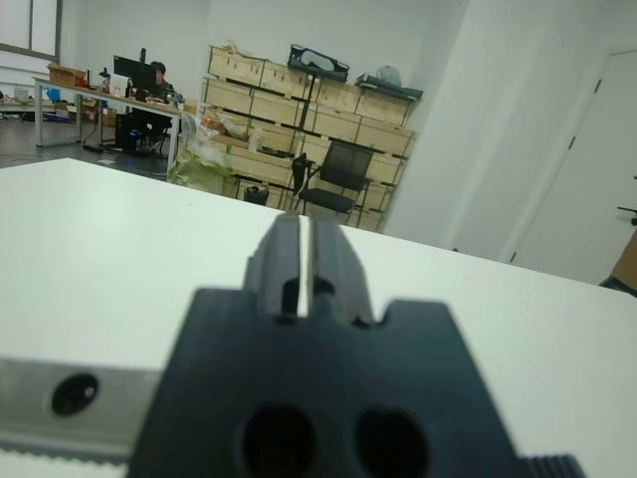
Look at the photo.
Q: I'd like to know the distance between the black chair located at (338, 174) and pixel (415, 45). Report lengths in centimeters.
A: 155.3 cm
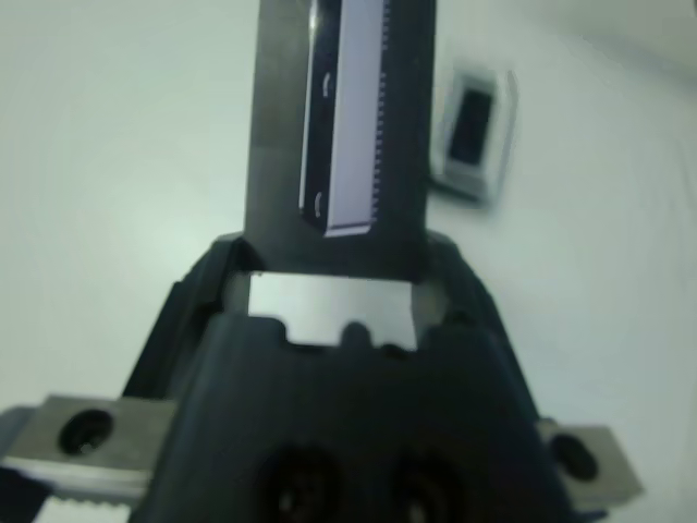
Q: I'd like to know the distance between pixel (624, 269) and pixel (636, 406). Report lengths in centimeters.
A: 8.5 cm
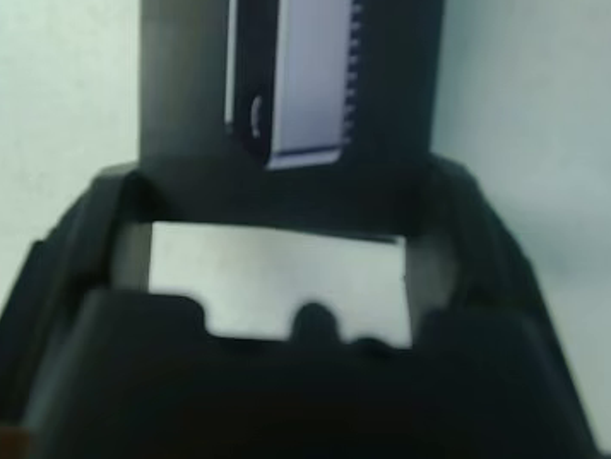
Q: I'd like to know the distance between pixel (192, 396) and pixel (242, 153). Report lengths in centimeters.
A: 6.0 cm
